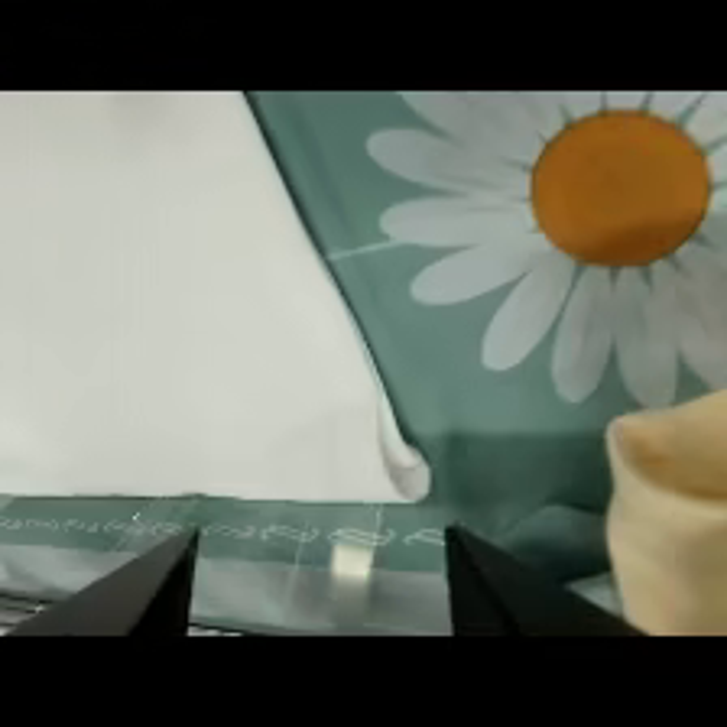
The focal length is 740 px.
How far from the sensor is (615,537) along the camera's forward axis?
0.588 ft

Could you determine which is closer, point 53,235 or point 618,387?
point 618,387

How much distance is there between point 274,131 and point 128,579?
0.119 m

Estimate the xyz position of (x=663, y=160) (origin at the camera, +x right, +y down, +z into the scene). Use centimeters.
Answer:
(7.3, -5.1, 15.8)

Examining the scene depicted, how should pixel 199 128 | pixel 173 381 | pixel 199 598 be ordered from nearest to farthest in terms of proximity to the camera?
pixel 199 128
pixel 173 381
pixel 199 598

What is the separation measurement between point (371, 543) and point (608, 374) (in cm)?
12.1

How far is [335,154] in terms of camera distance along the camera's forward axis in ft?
0.631

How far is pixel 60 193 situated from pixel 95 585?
14.5 cm

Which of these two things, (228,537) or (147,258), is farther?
(228,537)

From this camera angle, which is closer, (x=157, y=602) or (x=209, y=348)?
(x=157, y=602)

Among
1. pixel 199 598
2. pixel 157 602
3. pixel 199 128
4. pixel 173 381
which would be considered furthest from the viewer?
pixel 199 598

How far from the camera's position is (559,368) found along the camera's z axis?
199mm

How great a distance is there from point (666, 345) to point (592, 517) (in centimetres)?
6.0

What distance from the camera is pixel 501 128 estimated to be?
16.9cm

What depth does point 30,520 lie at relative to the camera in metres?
0.407

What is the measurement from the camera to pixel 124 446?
0.317 m

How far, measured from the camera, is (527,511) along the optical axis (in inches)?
9.18

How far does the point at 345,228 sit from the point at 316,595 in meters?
0.177

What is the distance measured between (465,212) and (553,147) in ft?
0.086

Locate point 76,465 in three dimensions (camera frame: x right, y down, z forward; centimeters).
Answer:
(-11.0, 2.8, 34.2)

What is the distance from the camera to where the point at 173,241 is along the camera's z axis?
23.4 centimetres

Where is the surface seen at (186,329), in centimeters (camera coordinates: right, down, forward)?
(-4.4, -2.6, 25.5)

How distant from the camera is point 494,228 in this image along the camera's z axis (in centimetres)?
18.4
